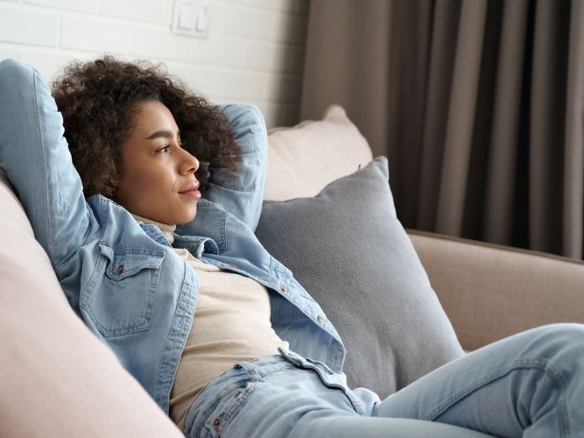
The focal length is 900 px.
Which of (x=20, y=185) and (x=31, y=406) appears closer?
(x=31, y=406)

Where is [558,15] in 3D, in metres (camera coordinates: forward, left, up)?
(2.52, -0.74, 0.57)

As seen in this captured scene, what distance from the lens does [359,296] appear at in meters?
1.74

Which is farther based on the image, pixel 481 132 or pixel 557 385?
pixel 481 132

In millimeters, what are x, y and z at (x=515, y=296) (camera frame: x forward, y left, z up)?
(2117, -524, -182)

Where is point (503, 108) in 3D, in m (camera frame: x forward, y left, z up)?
(2.58, -0.61, 0.32)

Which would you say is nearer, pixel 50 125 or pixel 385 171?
pixel 50 125

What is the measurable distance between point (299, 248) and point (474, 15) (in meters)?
1.15

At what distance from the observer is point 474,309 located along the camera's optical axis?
7.05 ft

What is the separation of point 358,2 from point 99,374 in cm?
211

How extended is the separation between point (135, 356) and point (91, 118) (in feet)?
1.57

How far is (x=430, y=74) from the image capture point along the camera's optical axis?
2.74m

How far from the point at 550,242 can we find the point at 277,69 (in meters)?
0.96

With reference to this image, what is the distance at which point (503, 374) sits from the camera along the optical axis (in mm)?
1154

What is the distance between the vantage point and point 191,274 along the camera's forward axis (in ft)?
4.59

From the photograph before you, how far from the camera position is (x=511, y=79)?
2.57 metres

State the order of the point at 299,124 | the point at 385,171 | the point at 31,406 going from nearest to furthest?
the point at 31,406 → the point at 385,171 → the point at 299,124

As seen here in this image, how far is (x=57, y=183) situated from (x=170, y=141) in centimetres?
34

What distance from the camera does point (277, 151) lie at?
2090 millimetres

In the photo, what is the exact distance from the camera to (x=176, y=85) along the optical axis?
1817mm

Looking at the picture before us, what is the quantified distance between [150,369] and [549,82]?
1643 mm

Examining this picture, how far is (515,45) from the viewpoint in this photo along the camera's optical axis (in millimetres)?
2555

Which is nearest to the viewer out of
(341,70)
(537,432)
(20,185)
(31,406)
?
(31,406)
